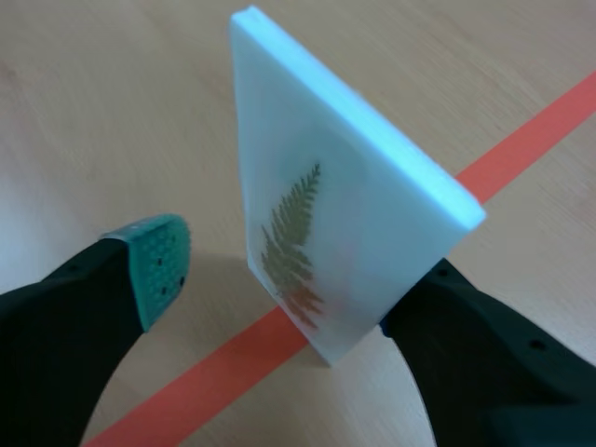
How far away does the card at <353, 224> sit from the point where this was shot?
The depth is 3.1 in.

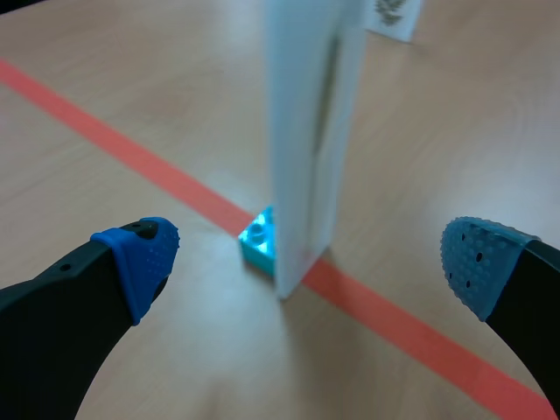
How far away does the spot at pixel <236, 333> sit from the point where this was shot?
The depth is 6.6 in.

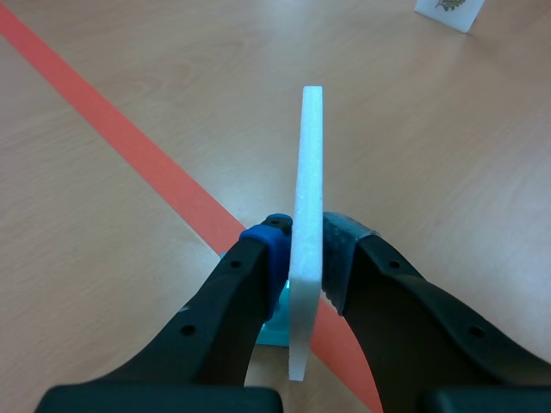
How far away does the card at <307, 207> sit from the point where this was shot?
The depth is 3.4 in.

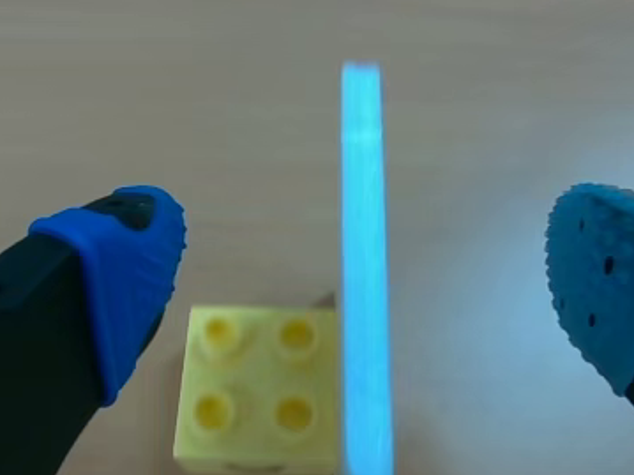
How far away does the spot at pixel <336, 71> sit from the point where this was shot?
The depth is 8.5 in.

